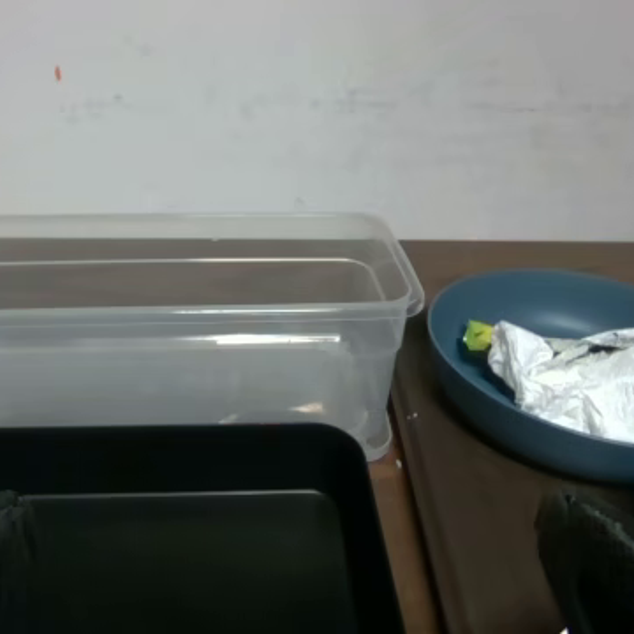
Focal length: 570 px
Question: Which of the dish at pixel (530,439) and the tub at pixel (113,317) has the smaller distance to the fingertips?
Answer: tub

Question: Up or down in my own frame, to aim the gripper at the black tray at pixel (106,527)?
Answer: down

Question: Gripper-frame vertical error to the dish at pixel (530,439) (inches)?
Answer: 5.1 down

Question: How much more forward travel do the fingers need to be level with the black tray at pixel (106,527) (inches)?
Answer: 5.7

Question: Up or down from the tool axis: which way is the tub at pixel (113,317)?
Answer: down

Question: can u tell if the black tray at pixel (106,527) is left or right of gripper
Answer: left

